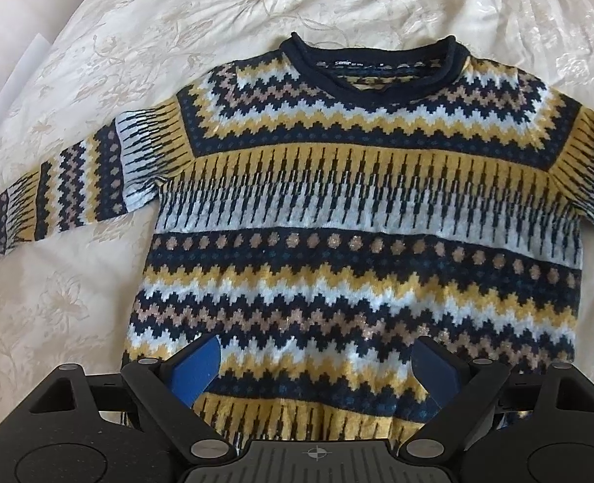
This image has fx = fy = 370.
The real-world distance between pixel (136, 195) and pixel (569, 334) is approximately 0.446 m.
In the real scene, pixel (63, 203) and pixel (559, 142) are separated by 0.575 m, point to point.
Of the pair pixel (373, 289) and pixel (63, 203), the one farther out is pixel (63, 203).
From the camera's viewpoint, the closer of pixel (136, 195) and pixel (569, 334) is pixel (569, 334).
Pixel (559, 142) appears at a camera distance of 0.281 m.
